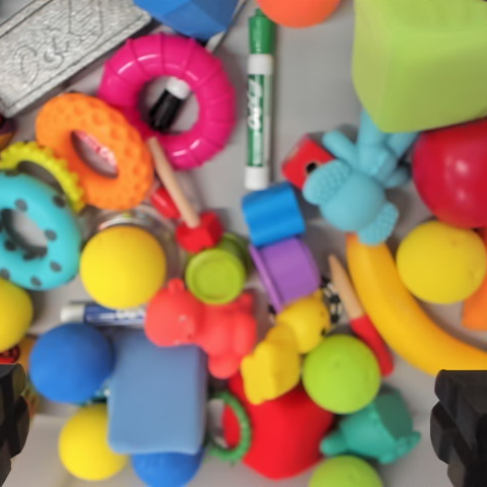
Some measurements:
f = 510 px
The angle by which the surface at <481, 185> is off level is 6 degrees.
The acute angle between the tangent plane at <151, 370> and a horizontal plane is 47 degrees.
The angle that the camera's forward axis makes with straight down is 19 degrees.
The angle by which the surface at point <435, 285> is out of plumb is 61 degrees.
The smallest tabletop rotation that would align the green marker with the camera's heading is 0 degrees.
